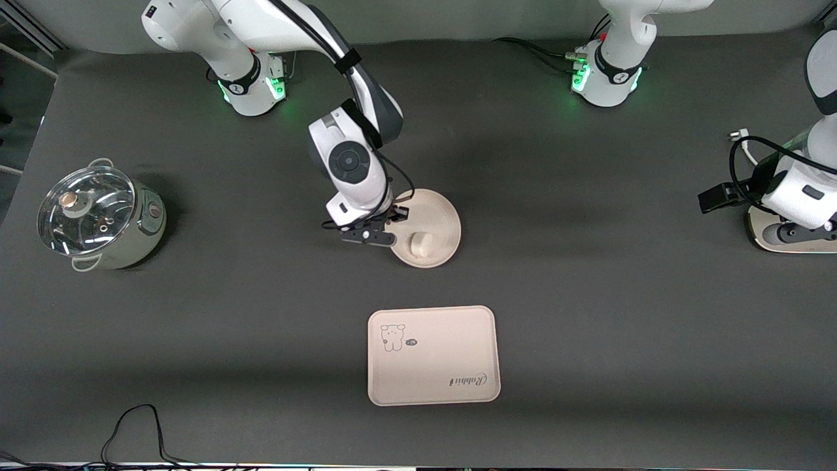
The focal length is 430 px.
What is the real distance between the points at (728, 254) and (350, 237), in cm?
95.1
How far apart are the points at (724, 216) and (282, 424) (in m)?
1.20
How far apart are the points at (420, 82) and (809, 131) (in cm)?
95.9
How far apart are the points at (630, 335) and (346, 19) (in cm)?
116.7
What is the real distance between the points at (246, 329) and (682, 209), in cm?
114.6
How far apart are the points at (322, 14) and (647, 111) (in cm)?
96.7
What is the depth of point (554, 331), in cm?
101.4
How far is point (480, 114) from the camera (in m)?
1.23
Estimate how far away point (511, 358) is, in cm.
99.9
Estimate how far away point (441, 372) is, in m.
0.99
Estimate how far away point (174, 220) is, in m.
1.16
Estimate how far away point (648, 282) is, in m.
1.04
